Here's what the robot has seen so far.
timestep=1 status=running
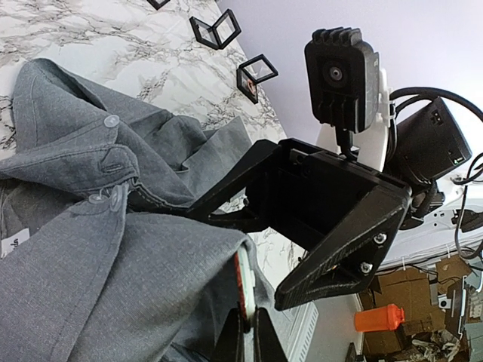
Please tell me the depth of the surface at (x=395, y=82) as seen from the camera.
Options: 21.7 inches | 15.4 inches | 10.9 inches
21.7 inches
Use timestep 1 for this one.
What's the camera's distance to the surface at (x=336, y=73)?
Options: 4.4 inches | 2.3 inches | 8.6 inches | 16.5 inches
4.4 inches
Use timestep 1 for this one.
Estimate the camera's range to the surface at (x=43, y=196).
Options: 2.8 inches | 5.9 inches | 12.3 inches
5.9 inches
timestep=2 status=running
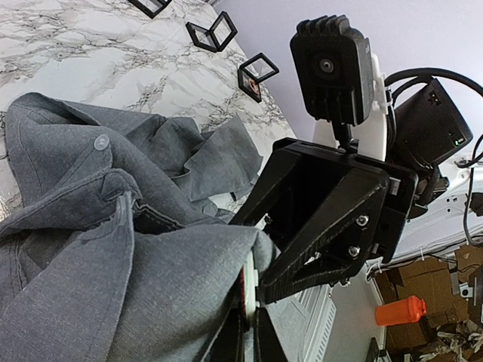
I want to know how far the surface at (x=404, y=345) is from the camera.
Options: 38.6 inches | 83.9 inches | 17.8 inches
83.9 inches
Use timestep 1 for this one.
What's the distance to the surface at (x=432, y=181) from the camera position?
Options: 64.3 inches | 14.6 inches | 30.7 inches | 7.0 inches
7.0 inches
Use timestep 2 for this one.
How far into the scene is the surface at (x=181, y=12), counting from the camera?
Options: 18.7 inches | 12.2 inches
18.7 inches
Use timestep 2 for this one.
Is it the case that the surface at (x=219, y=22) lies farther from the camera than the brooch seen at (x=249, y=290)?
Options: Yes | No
Yes
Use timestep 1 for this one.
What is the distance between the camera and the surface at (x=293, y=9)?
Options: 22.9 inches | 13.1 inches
22.9 inches
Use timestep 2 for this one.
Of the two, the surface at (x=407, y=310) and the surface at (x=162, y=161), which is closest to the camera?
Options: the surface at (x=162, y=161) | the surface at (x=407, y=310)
the surface at (x=162, y=161)
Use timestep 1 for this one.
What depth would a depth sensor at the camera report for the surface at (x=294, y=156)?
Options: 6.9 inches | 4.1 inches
6.9 inches
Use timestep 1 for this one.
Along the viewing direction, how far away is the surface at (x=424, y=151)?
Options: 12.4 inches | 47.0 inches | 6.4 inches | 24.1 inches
6.4 inches
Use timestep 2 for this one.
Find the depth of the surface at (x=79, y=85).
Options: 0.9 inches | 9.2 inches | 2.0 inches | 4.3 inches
9.2 inches
